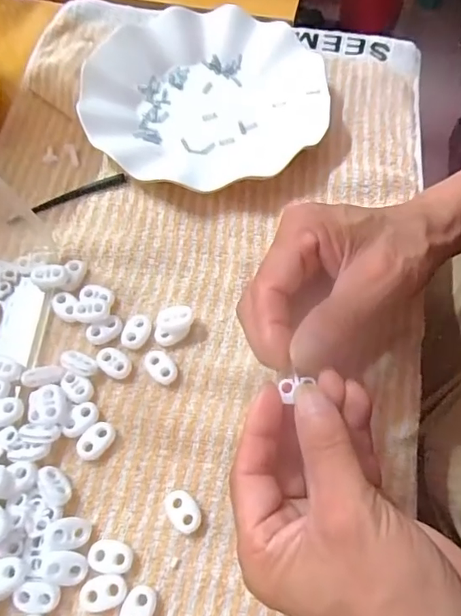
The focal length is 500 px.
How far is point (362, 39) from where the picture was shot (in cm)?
42.8

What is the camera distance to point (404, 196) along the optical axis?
1.151 feet

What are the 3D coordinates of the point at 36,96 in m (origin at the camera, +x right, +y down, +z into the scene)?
(-0.153, -0.168, 0.402)

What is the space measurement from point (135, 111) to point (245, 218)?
13.1cm

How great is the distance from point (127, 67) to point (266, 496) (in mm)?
343

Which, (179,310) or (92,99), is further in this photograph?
(92,99)

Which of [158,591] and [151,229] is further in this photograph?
[151,229]

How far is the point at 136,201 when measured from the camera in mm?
357

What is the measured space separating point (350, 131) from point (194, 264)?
0.558 feet

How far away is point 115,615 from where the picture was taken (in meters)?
0.245

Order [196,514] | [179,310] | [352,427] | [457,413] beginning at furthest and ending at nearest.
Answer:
1. [457,413]
2. [179,310]
3. [196,514]
4. [352,427]

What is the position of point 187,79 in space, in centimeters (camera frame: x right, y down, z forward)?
(-3.5, -18.5, 40.7)

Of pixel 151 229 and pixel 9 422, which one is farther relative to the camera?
pixel 151 229

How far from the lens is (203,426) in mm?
282

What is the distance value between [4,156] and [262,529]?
0.321 metres

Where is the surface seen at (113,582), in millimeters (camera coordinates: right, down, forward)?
(-58, 136, 249)

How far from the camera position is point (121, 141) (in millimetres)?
363

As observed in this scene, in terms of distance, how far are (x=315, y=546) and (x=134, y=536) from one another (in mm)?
110

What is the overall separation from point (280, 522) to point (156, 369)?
4.72 inches

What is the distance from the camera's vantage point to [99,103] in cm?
37.7

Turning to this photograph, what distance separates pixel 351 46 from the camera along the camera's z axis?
428mm

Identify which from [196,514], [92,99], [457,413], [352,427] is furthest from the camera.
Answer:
[92,99]

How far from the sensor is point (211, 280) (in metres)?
0.329
